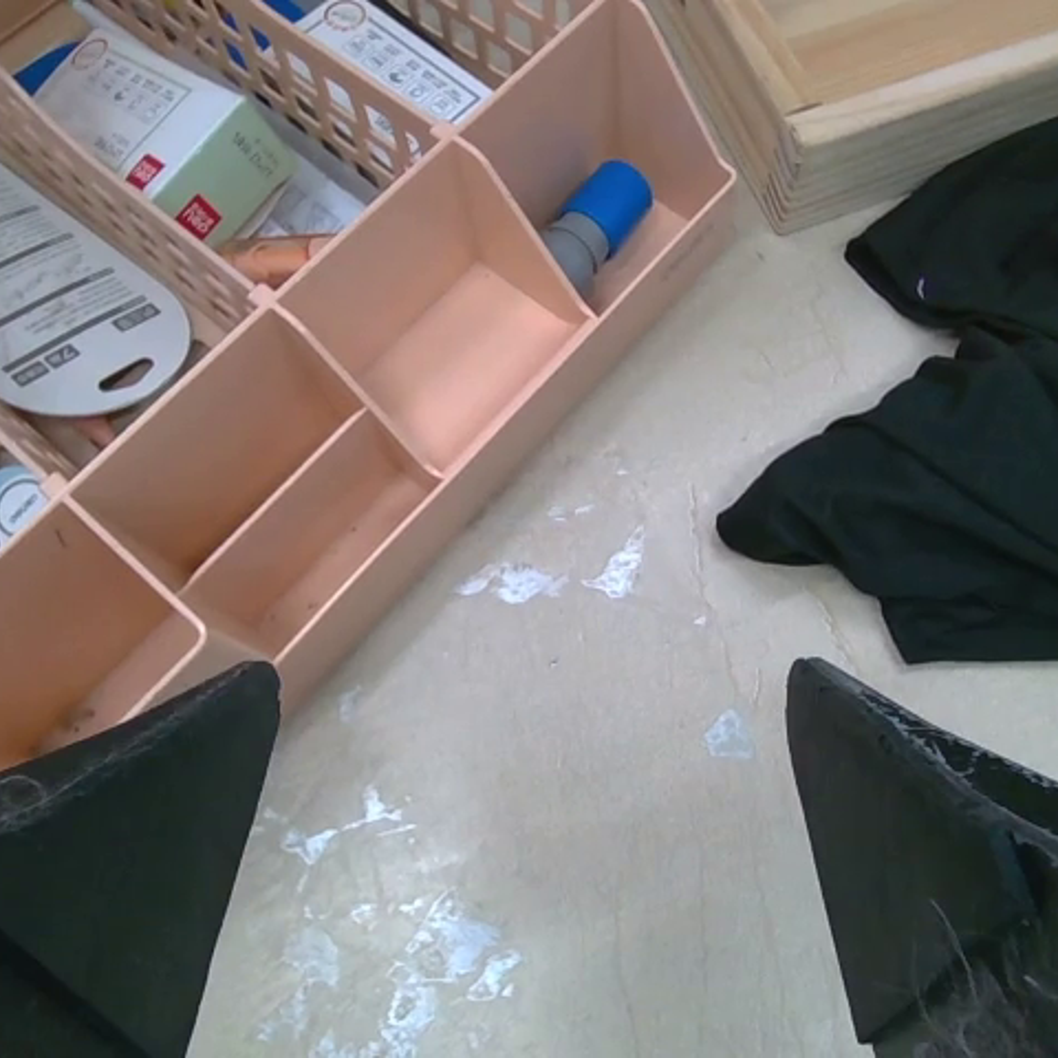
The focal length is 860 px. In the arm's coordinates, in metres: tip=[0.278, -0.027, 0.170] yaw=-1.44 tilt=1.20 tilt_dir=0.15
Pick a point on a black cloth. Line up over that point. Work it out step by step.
Black cloth: at (1054, 494)
Spot straight below the gripper: (573, 773)
Offset right in the image ~ 0.162 m
Offset up in the image ~ 0.084 m
Image right, in the arm's axes = (cos(yaw), sin(yaw)) = (cos(-1.44), sin(-1.44)) = (0.130, -0.991)
Image up, in the arm's axes = (-sin(yaw), cos(yaw)) = (0.991, 0.130)
Move = offset right * image right + offset up * image up = 0.162 * (0.130, -0.991) + 0.084 * (0.991, 0.130) = (0.104, -0.150) m
Target = tip + move = (0.278, -0.027) + (0.104, -0.150) = (0.382, -0.177) m
Distance to move = sqrt(0.104**2 + (-0.150)**2) = 0.183 m
Already lined up (within 0.02 m)? 0.183 >= 0.02, so no
